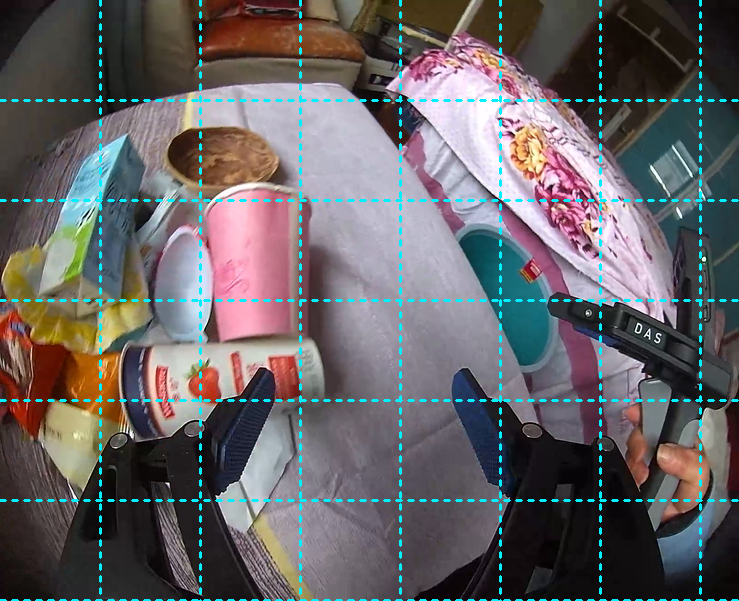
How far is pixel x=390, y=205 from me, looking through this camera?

About 27.5 centimeters.

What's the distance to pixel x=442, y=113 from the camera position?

About 54.5 centimeters.

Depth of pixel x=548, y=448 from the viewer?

About 6.0 centimeters.

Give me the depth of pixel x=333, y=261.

About 22.5 centimeters.

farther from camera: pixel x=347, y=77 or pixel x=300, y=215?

Pixel x=347, y=77.

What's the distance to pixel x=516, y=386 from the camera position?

About 23.6 centimeters.

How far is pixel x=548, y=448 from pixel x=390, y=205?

About 25.6 centimeters.

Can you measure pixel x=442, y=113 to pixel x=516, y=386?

About 61.0 centimeters.

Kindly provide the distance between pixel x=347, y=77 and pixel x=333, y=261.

About 107.5 centimeters.

